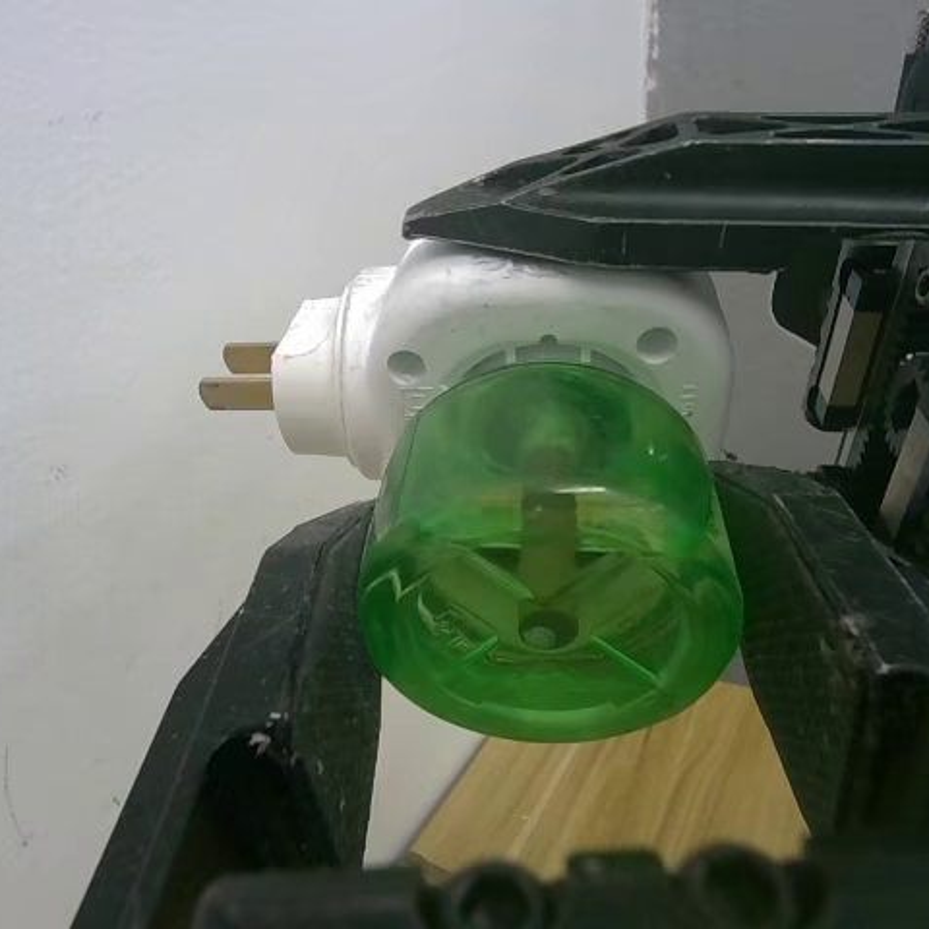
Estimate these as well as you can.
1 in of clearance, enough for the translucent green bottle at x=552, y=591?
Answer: No.
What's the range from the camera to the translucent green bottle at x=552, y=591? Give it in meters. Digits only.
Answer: 0.077
